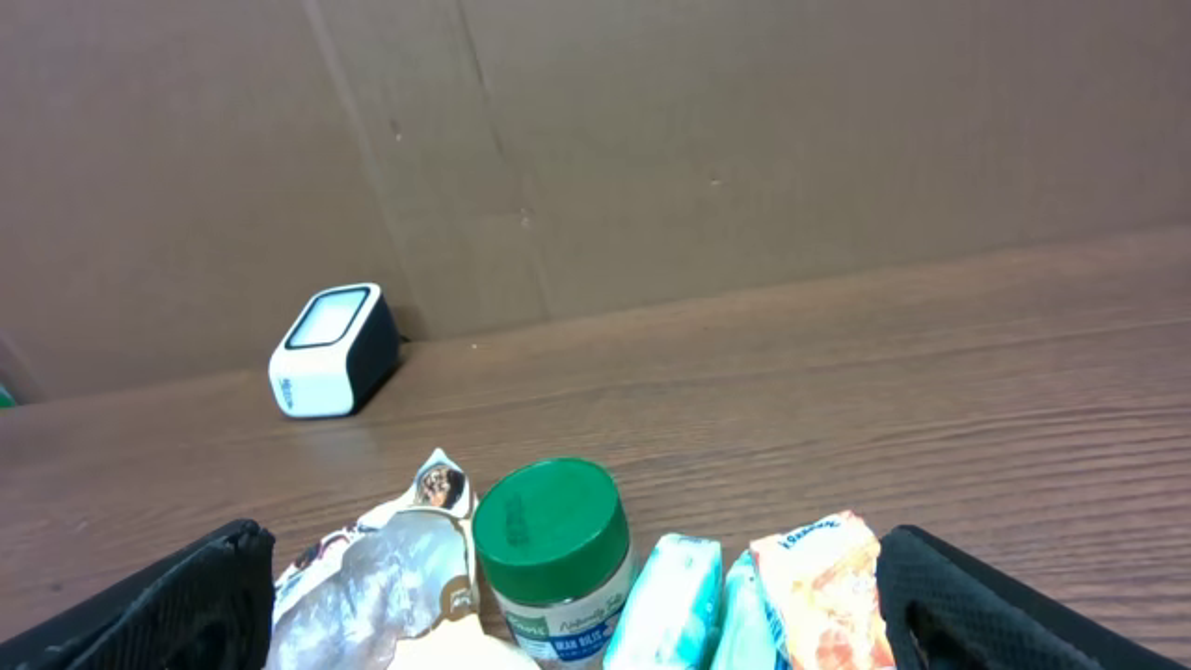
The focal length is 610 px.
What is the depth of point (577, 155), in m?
0.576
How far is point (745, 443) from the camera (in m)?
0.400
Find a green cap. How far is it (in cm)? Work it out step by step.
Position in the image: (551, 523)
Endpoints: (477, 550), (625, 513)
Size in pixels = √((625 − 477)² + (550 − 513)²) = 153 px
Real size ≈ 6.3 cm
Distance = focal length × real size / size in pixels = 610 × 6.3 / 153 = 25.1 cm
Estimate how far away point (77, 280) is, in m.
0.747
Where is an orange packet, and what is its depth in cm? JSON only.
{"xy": [816, 559], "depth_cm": 24.9}
